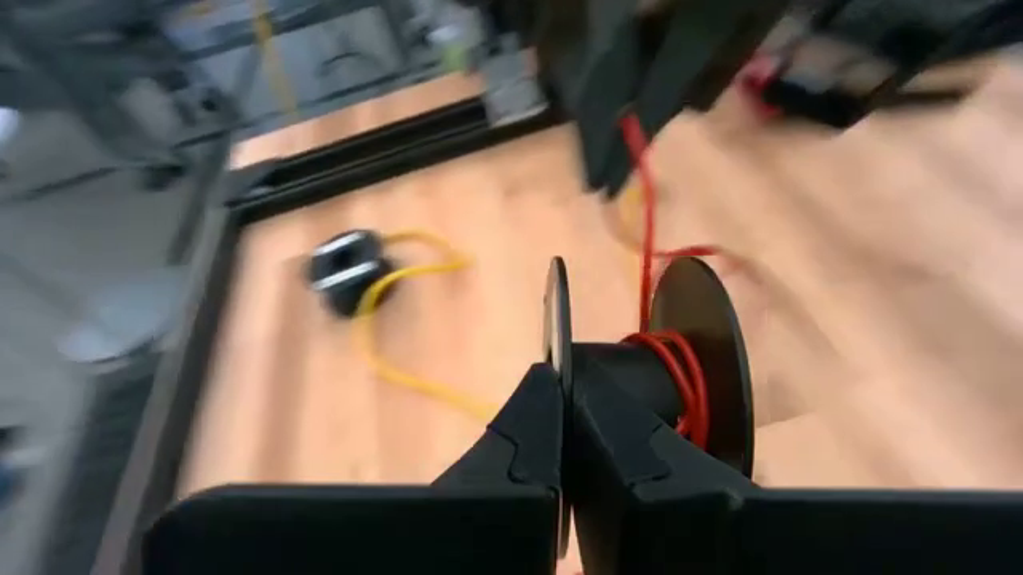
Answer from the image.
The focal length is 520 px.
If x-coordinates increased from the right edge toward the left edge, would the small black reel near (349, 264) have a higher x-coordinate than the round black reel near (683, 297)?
Yes.

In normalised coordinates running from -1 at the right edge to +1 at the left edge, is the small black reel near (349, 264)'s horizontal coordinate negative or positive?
Positive.

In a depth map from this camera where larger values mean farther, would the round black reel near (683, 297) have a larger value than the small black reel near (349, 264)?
No.

